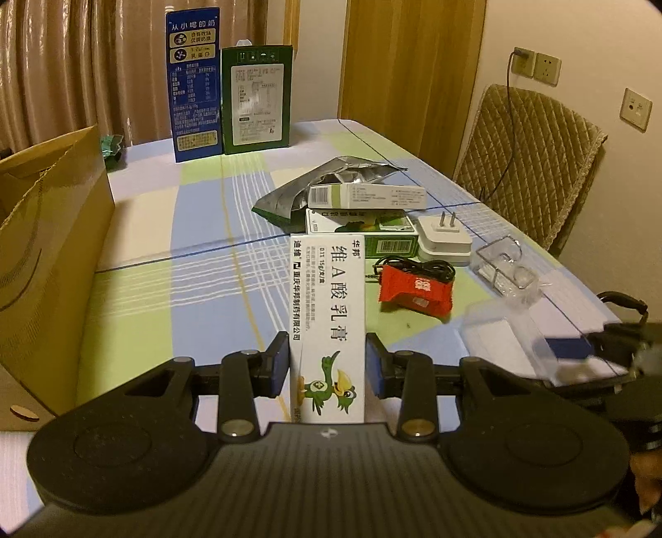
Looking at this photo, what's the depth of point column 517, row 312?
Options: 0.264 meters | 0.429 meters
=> 0.264 meters
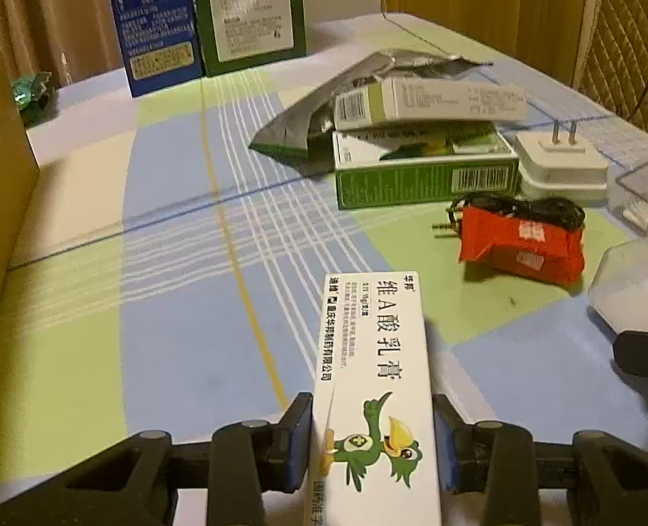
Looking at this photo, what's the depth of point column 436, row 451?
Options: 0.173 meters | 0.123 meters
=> 0.123 meters
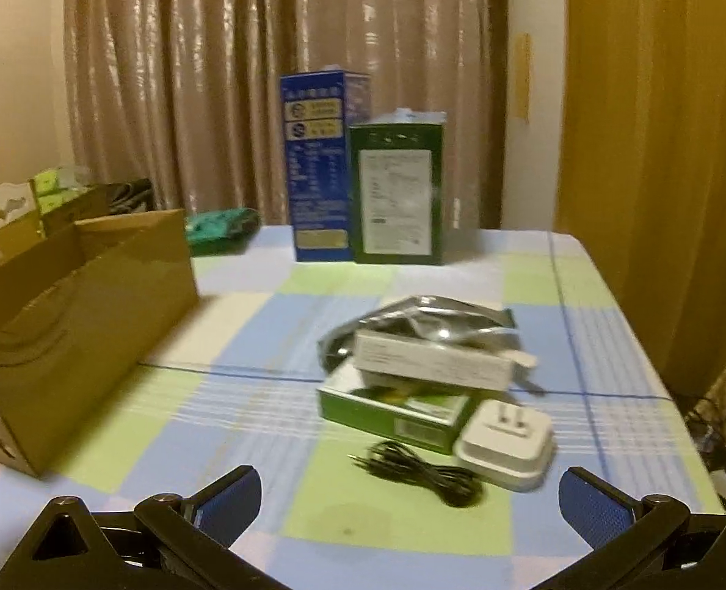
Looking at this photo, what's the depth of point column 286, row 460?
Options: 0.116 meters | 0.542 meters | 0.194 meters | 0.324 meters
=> 0.324 meters
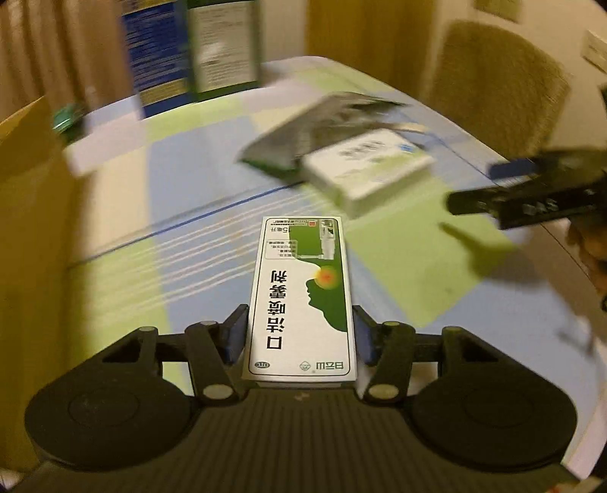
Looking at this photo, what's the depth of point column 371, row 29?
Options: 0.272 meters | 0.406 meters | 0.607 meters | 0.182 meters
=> 0.607 meters
